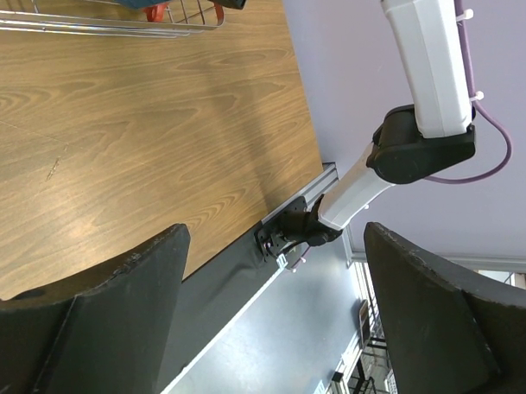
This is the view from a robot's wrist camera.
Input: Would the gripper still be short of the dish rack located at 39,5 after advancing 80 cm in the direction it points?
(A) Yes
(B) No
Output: (B) No
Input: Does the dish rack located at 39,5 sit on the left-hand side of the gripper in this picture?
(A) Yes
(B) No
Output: (A) Yes
